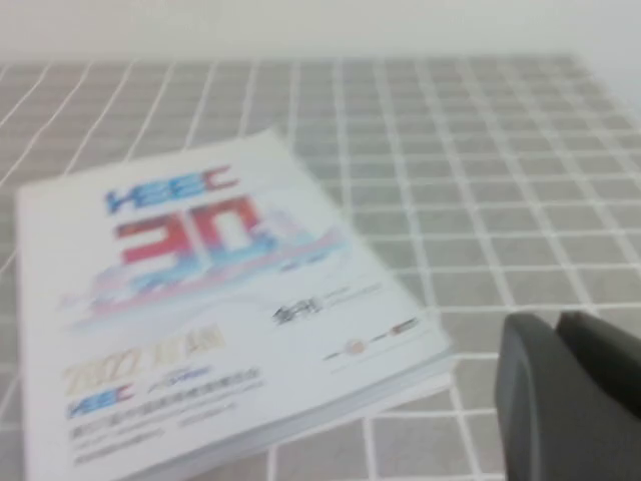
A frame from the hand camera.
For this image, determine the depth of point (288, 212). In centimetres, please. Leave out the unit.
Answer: 43.6
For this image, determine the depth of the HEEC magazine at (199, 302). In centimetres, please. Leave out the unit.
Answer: 36.7
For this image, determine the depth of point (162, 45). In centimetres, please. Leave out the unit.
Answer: 69.9
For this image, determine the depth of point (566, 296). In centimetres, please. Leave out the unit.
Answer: 37.5
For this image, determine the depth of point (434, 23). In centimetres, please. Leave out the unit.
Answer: 66.3
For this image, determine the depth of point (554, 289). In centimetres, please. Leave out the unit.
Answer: 38.0
